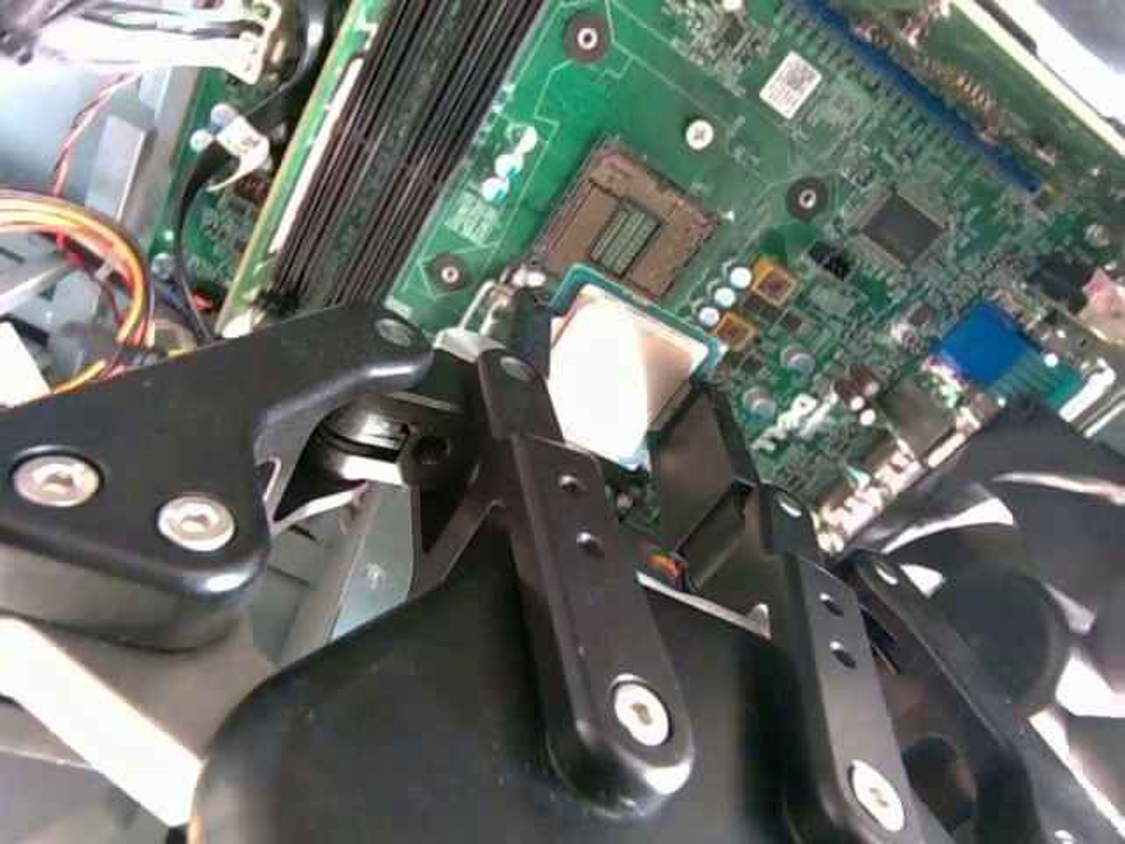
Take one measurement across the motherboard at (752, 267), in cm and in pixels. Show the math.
Real span ≈ 26.0 cm
Endpoints: (197, 254), (1107, 276)
Span in pixels = √((1107 - 197)² + (276 - 254)²) = 910 px
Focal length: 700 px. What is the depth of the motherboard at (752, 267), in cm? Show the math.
Distance = focal length · real span / span in pixels = 700 · 26.0 / 910 = 20.0 cm
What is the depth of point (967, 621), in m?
0.16
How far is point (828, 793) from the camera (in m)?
0.07
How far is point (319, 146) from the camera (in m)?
0.17
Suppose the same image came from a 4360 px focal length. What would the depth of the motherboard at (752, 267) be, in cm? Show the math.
Distance = focal length · real span / span in pixels = 4360 · 26.0 / 910 = 124.6 cm
